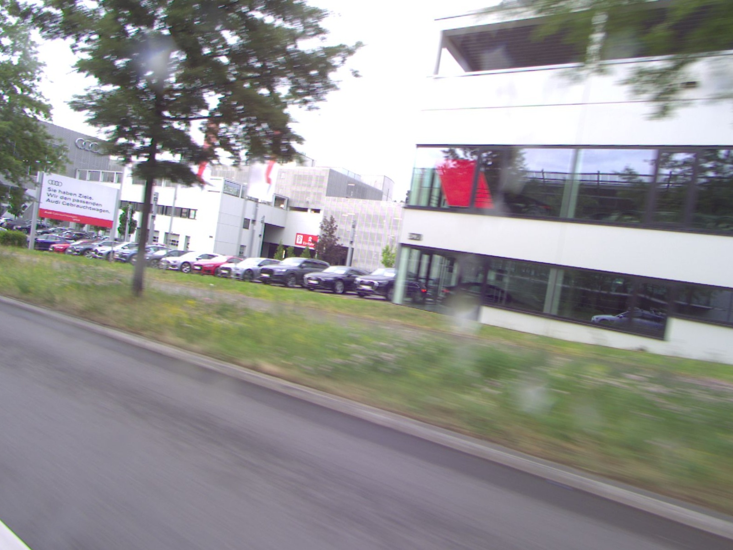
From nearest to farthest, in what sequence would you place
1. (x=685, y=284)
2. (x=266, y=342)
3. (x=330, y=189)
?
1. (x=266, y=342)
2. (x=685, y=284)
3. (x=330, y=189)

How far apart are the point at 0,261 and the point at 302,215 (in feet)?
209

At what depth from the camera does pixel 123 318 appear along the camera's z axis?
8.67m

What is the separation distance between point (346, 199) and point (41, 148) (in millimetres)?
56694

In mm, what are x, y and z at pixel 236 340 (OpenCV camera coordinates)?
(-2209, 1075, 7760)

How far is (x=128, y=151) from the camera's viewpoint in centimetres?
1055

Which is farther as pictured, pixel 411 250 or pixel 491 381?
pixel 411 250

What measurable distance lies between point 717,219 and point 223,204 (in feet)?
207

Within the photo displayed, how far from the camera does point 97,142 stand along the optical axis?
9176 millimetres

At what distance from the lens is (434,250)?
18.1 m

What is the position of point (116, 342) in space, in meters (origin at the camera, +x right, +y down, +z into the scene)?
(-4.17, 1.08, 7.71)

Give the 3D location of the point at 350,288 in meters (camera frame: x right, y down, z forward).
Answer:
(-0.79, 0.67, 22.87)

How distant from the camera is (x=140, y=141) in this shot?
406 inches

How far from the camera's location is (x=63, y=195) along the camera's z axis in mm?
38548

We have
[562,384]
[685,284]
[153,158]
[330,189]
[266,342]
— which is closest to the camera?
[562,384]

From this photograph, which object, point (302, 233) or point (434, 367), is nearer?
point (434, 367)

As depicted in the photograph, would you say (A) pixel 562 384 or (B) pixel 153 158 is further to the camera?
(B) pixel 153 158

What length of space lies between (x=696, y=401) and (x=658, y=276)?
10.3 metres

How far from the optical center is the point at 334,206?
75.5 m

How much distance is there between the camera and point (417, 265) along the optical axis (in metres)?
20.4

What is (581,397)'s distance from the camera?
18.4 ft

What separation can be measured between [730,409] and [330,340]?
547 cm

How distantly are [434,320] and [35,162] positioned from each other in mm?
16550
